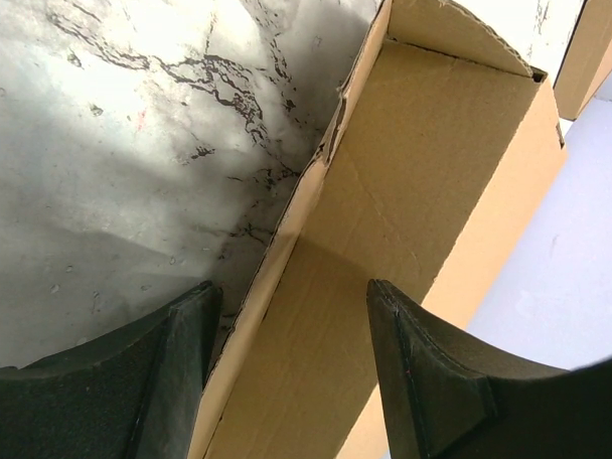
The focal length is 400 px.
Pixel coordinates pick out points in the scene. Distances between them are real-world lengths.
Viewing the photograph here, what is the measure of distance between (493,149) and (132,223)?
0.117 metres

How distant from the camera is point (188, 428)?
112 mm

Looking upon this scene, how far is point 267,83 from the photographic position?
122 millimetres

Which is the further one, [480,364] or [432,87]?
[432,87]

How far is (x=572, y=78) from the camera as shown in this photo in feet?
1.286

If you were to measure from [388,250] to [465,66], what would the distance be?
69 mm

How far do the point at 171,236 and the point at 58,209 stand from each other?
0.035 metres

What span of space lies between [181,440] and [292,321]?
0.068 meters

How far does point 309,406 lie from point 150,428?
0.090 m

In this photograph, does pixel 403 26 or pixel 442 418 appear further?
pixel 403 26

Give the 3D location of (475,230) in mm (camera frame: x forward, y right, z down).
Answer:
(153, 66, 0)

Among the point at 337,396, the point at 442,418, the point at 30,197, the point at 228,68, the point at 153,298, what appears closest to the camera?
the point at 442,418

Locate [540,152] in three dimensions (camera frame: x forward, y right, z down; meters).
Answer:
(0.173, 0.104, -0.034)

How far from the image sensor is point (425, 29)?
131 mm

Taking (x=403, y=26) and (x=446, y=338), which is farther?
(x=403, y=26)

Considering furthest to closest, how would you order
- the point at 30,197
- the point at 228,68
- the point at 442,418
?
1. the point at 228,68
2. the point at 30,197
3. the point at 442,418

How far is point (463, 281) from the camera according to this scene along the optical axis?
18.7 centimetres

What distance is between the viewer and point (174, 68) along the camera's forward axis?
0.098 m

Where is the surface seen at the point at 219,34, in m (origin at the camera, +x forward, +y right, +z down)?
(0.103, -0.022, -0.050)

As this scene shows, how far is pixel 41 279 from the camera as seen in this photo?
0.098 m

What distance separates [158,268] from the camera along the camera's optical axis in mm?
126

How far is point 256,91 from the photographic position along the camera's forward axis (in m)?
0.120
